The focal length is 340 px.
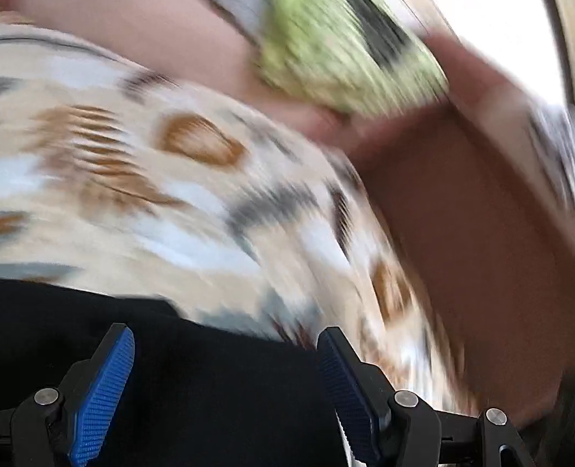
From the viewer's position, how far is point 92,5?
382 millimetres

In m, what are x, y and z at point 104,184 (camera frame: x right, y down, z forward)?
(-0.147, -0.042, 0.243)

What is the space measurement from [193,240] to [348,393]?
0.722ft

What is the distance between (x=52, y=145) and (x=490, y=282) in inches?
29.38

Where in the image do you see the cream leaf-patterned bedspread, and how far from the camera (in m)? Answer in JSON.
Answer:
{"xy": [22, 157], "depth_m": 0.191}

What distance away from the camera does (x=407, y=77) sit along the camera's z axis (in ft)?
2.198

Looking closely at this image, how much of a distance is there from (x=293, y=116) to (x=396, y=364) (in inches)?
20.31

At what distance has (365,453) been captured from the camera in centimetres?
6.9

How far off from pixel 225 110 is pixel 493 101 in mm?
636

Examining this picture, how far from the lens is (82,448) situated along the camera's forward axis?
0.054m

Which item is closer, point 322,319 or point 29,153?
point 29,153

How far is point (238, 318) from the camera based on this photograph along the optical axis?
0.261m

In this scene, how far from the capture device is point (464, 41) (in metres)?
0.968

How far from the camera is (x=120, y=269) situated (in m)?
0.207

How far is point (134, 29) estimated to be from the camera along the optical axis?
44.2 cm

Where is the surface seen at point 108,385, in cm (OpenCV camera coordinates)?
(-4.9, 4.3, 7.8)

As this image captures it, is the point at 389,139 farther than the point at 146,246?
Yes
